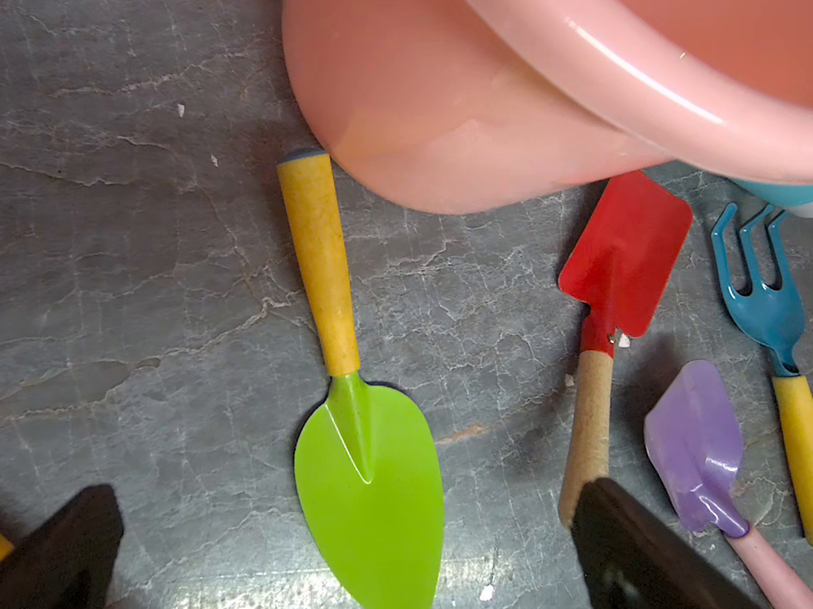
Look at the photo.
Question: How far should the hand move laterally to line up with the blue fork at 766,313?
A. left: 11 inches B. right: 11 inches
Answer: B.

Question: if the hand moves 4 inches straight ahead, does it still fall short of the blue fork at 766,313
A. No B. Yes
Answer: B.

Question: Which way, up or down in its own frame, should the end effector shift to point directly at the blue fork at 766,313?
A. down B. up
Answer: A.

